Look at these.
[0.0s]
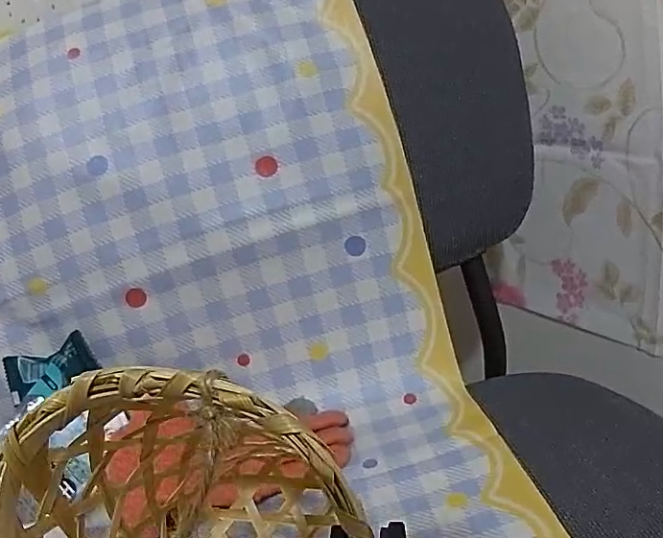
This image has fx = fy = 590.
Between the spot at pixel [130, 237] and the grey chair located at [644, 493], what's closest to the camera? the grey chair located at [644, 493]
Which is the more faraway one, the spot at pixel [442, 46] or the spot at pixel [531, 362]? the spot at pixel [531, 362]
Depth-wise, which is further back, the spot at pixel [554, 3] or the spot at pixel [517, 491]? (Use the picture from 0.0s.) the spot at pixel [554, 3]
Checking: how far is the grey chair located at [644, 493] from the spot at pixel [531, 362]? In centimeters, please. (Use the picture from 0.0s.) approximately 38.0 cm
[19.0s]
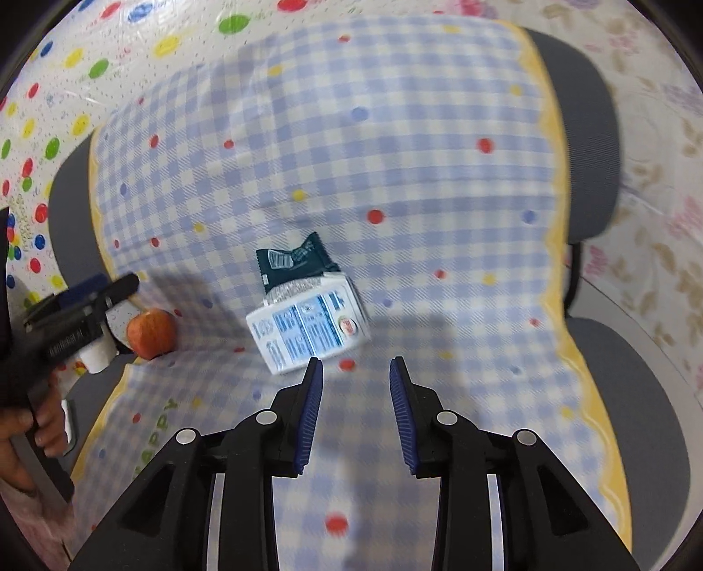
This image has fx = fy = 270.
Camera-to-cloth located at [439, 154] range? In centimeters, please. approximately 21.2 cm
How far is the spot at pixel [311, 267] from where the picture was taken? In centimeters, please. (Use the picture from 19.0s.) approximately 26.3 cm
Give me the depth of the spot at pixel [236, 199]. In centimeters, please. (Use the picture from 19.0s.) approximately 23.8 cm
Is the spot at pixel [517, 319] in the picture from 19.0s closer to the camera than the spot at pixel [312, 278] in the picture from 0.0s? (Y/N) Y
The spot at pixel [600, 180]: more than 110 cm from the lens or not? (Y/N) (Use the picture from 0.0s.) N
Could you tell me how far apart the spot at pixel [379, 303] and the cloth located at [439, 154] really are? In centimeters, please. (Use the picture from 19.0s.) approximately 17.1 cm
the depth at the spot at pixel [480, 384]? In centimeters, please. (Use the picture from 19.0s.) approximately 22.1 cm
